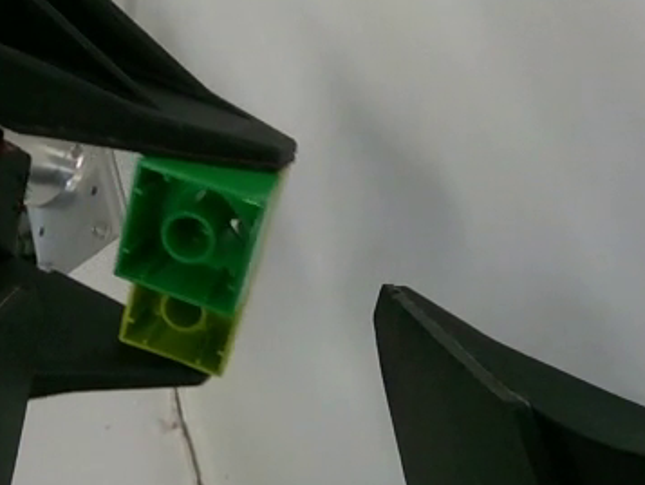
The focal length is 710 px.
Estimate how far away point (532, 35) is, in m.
0.320
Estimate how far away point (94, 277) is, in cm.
47.1
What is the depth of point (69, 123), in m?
0.158
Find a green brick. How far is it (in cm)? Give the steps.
Location: (196, 218)
Endpoints: (129, 210), (258, 247)
Size in pixels = √((258 − 129)² + (247 − 210)²) = 134 px
Actual size ≈ 3.2 cm
Depth = focal length × actual size / size in pixels = 710 × 3.2 / 134 = 17.0 cm
